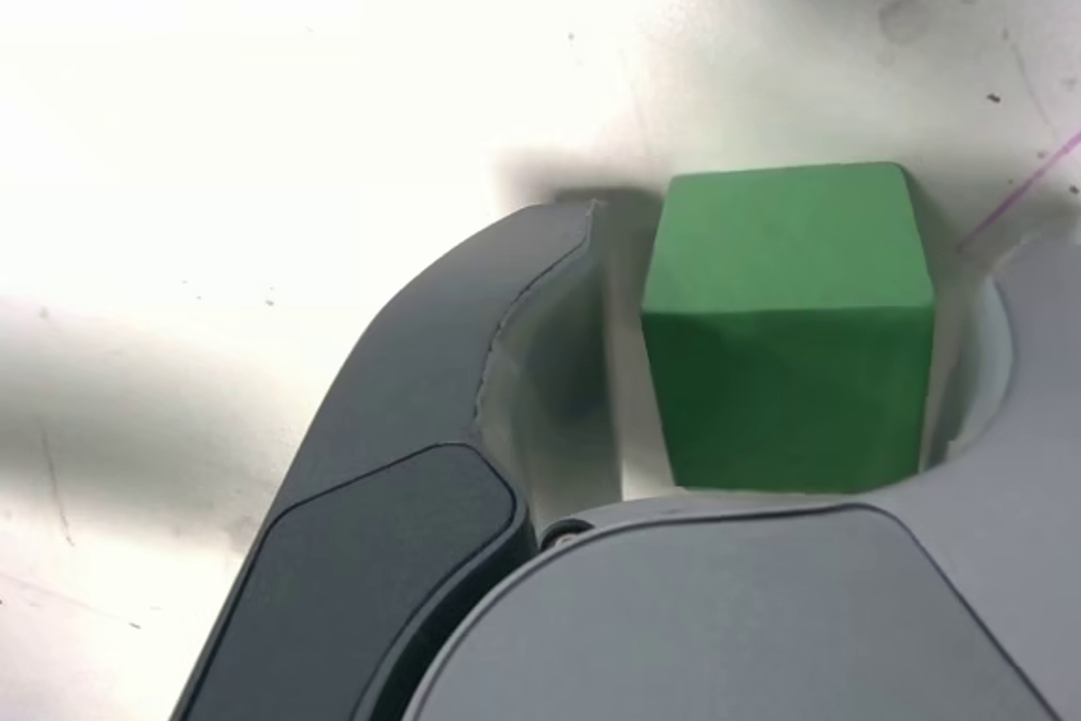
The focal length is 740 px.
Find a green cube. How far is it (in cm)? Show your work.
Position in the image: (787, 323)
Endpoints: (644, 328), (933, 328)
Size in the image = 933 - 644 = 289 px
Real size ~ 4.0 cm
Distance from the camera = focal length * real size / size in the image = 740 * 4.0 / 289 = 10.2 cm
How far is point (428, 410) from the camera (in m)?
0.08
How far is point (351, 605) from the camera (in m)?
0.06
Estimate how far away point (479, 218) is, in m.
0.15
